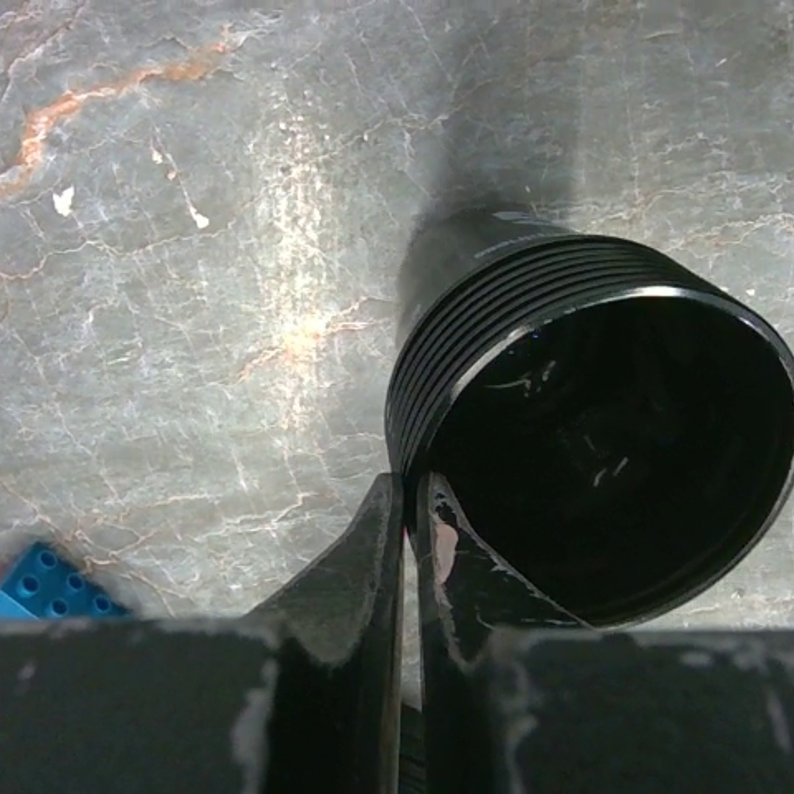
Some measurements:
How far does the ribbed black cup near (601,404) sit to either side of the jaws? 0.053 m right
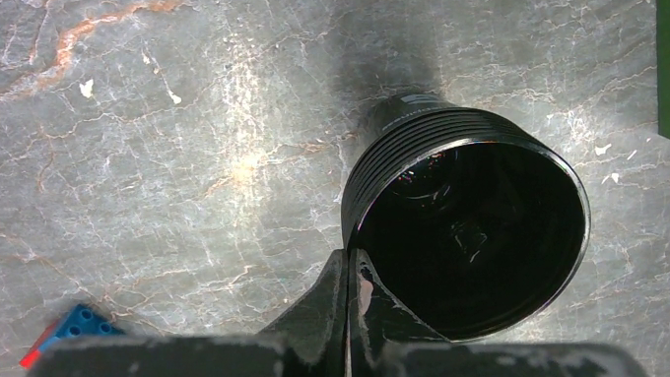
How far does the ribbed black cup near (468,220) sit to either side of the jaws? 0.056 m right
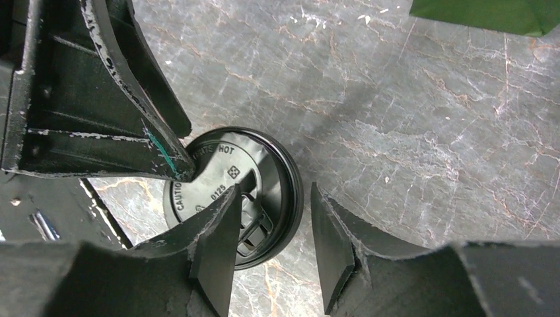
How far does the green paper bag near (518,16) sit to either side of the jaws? 0.196 m right
